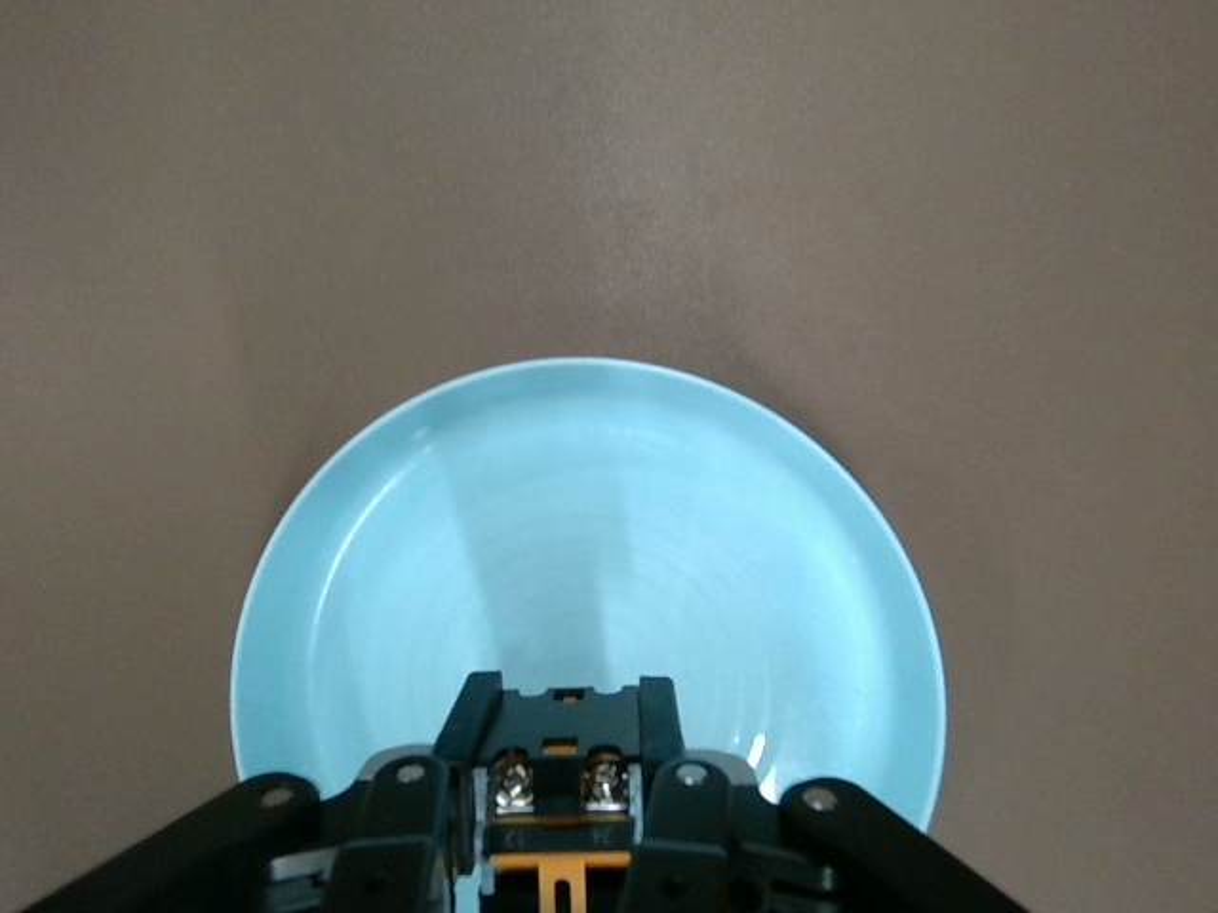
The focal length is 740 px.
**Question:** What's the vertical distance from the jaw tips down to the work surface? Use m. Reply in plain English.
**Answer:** To bring its tips level with the work surface, the hand must descend 0.045 m.

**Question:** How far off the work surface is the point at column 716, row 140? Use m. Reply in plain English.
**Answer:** Relative to the work surface, the height of the point at column 716, row 140 is 0.000 m.

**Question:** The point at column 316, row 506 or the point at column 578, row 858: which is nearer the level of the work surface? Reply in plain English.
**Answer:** Of the point at column 316, row 506 and the point at column 578, row 858, the point at column 316, row 506 is lower.

